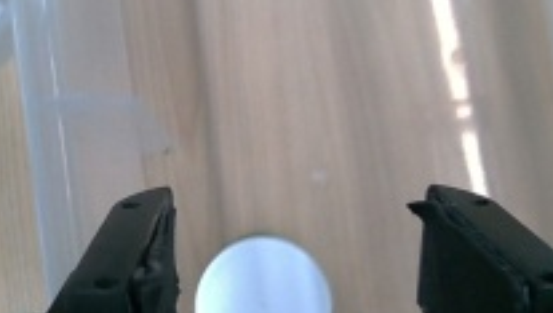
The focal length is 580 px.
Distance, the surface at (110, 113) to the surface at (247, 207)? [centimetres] Somewhere around 6.5 cm.
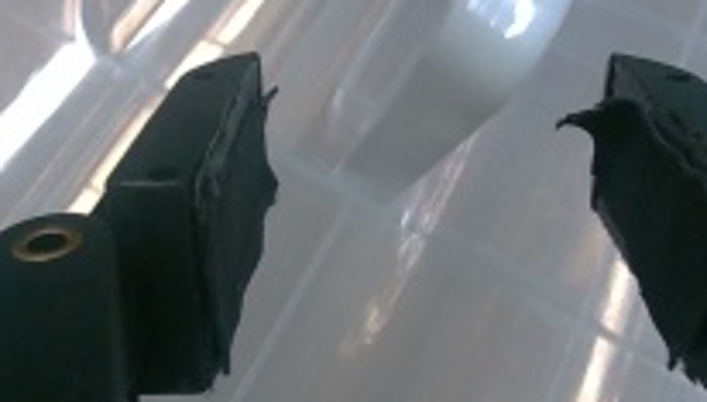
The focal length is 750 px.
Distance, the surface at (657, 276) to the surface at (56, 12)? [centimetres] Somewhere around 30.9 cm.
